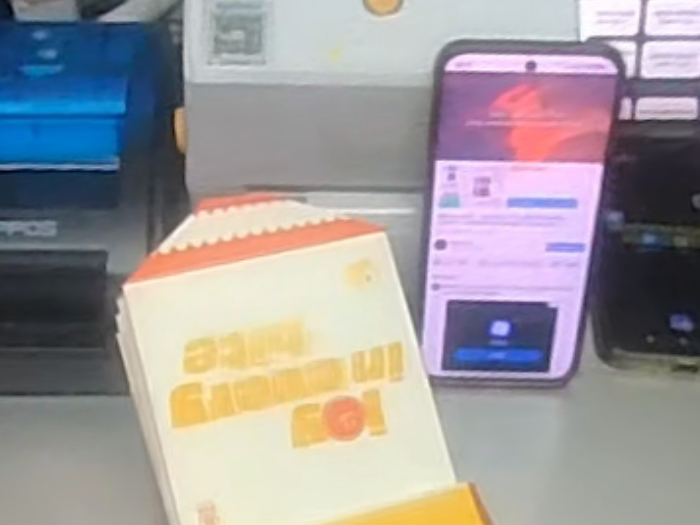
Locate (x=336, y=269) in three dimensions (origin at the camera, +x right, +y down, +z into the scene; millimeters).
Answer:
(-5, 3, 453)

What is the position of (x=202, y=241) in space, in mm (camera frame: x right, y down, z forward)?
(-58, -8, 451)

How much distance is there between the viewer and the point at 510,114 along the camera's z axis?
480 mm

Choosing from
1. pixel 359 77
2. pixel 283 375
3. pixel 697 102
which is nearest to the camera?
pixel 283 375

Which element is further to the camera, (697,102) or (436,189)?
(697,102)

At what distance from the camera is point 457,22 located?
1.617 feet

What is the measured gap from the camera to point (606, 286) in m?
0.585

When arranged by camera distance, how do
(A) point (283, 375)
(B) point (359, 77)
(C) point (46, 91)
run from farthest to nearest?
(C) point (46, 91), (B) point (359, 77), (A) point (283, 375)

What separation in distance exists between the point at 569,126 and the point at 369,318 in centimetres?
11.8

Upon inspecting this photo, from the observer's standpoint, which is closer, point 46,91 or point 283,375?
point 283,375

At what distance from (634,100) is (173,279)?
1.151 ft

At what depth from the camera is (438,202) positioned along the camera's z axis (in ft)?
1.643

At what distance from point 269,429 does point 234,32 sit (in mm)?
170

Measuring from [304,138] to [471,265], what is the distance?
9.3cm

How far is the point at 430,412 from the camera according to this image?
449mm

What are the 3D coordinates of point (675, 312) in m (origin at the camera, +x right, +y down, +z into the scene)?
(0.163, 0.025, 0.581)

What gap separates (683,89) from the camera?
67.9 cm

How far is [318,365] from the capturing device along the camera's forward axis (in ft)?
1.455

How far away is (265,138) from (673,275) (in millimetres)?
229

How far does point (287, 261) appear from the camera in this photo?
0.448 metres

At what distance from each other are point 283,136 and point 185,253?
8.9 cm

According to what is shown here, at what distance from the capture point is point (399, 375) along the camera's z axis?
17.73 inches

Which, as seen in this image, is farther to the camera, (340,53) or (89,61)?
(89,61)
